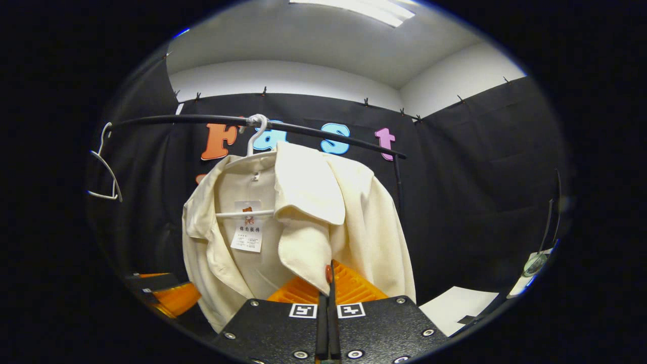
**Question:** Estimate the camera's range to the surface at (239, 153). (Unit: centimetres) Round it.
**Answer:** 84 centimetres

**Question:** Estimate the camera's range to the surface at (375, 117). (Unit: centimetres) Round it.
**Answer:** 118 centimetres

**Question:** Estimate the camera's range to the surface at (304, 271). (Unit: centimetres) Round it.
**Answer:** 10 centimetres

